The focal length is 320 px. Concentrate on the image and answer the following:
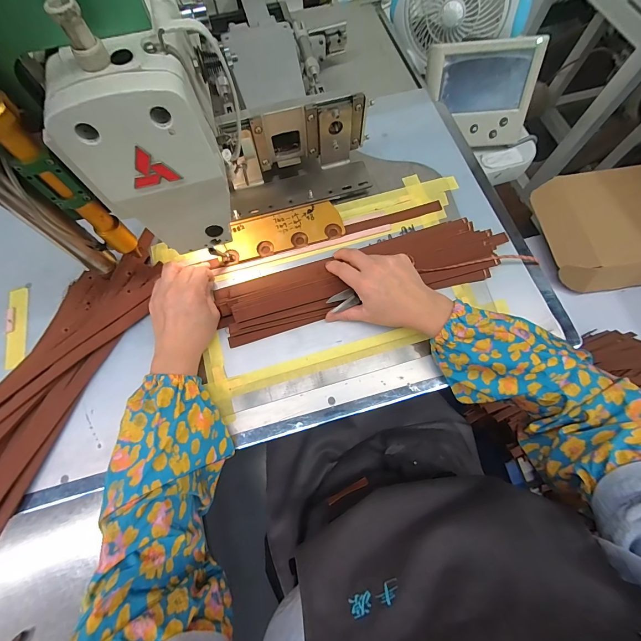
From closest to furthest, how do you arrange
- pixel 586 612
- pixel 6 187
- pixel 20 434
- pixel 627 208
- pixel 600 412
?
1. pixel 586 612
2. pixel 6 187
3. pixel 600 412
4. pixel 20 434
5. pixel 627 208

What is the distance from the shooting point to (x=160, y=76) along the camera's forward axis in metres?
0.206

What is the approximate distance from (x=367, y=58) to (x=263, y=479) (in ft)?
3.869

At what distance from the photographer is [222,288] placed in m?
0.432

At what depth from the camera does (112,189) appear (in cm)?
25.3

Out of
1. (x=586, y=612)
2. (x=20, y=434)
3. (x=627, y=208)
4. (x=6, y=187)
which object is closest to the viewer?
(x=586, y=612)

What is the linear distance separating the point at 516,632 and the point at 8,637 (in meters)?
0.796

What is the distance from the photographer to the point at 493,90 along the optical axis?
0.597 meters

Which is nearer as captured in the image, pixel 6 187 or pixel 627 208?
pixel 6 187

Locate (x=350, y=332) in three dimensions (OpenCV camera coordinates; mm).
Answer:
(39, 16, 415)

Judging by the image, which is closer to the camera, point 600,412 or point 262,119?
point 600,412

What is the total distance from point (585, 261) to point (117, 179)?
36.25 inches

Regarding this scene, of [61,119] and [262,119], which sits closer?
[61,119]

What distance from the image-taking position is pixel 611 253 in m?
0.803

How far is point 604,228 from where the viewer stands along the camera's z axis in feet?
2.623

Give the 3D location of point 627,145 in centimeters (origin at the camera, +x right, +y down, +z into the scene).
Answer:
(120.9, -68.9, 124.8)

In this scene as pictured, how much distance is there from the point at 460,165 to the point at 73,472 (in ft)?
2.208

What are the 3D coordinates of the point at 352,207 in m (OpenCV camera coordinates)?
(0.048, -0.169, 0.476)

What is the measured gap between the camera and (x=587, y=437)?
313 millimetres

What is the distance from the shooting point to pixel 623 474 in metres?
0.270

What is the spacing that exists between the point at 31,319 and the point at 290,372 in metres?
0.365

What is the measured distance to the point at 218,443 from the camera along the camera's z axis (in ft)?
1.139

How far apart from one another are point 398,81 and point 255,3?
29.5 cm
